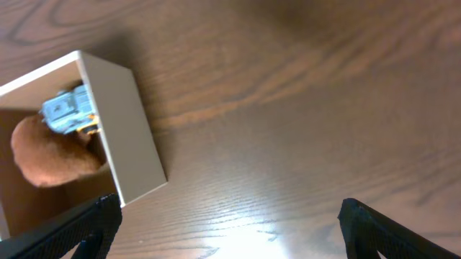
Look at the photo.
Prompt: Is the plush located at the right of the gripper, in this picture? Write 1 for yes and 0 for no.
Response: 0

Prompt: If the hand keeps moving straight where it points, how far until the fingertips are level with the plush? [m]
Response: 0.185 m

